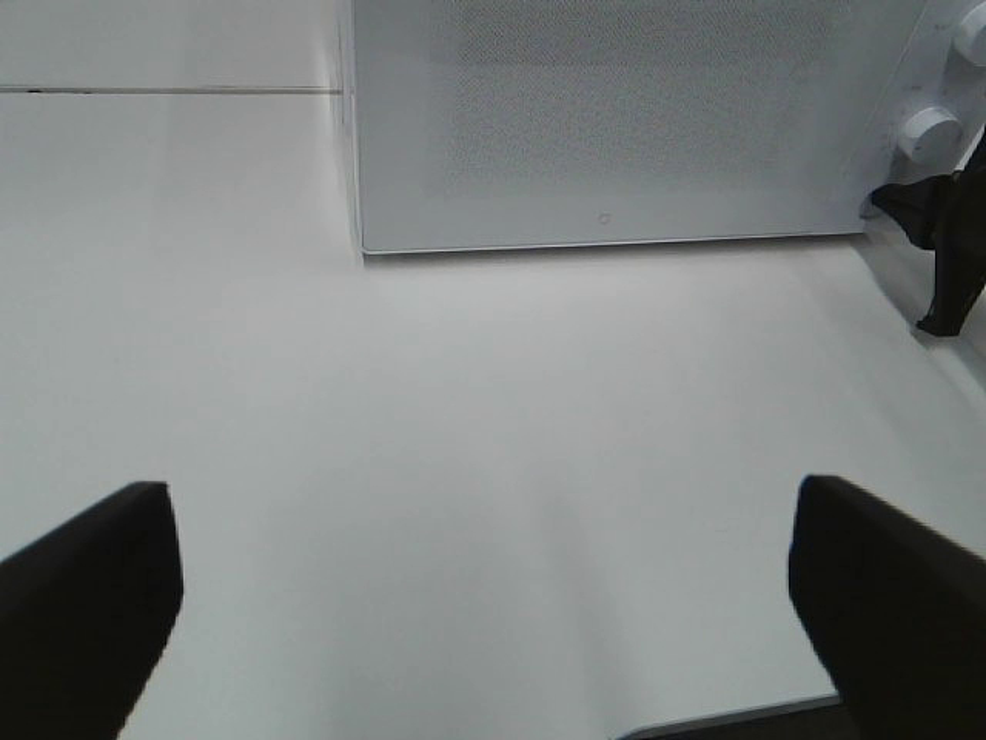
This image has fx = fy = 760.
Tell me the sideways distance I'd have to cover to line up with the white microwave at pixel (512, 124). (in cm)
1.8 centimetres right
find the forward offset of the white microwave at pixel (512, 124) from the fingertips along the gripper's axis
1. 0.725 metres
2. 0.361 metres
2
